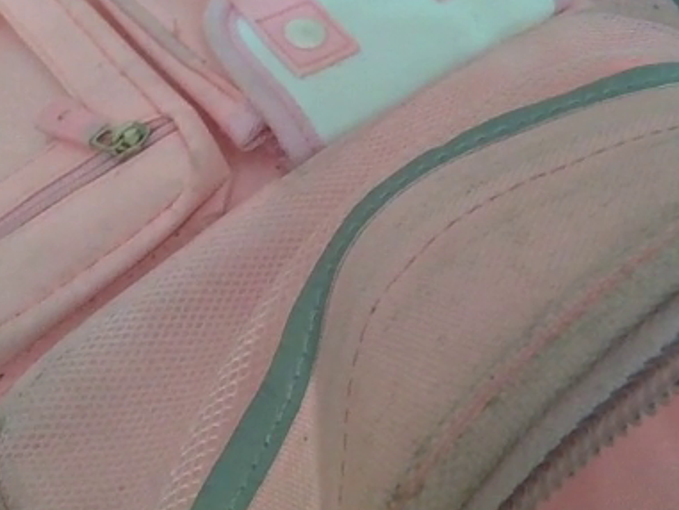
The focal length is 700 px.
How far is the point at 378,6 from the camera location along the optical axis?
23.9 cm

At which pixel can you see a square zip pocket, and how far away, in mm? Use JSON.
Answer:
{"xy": [0, 180], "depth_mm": 223}

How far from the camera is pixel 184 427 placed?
0.172 m

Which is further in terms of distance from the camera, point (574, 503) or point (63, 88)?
point (63, 88)

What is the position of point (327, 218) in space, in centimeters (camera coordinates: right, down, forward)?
(-0.3, -1.0, 19.3)

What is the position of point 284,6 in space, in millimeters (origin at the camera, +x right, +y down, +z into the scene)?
(-18, -82, 239)

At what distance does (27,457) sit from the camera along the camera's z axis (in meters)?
0.168

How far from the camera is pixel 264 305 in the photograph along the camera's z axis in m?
0.184

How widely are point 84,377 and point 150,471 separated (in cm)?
2.9

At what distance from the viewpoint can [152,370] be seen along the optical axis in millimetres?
177

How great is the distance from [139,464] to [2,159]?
0.116m

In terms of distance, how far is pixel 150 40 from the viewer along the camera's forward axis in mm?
242

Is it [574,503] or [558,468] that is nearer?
[558,468]

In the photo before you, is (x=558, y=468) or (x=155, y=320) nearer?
(x=558, y=468)

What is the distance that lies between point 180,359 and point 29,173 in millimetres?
88

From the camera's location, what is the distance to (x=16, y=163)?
22.7 centimetres

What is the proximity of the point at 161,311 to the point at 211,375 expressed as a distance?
0.86 inches

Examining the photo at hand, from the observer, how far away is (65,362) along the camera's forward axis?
0.178 metres
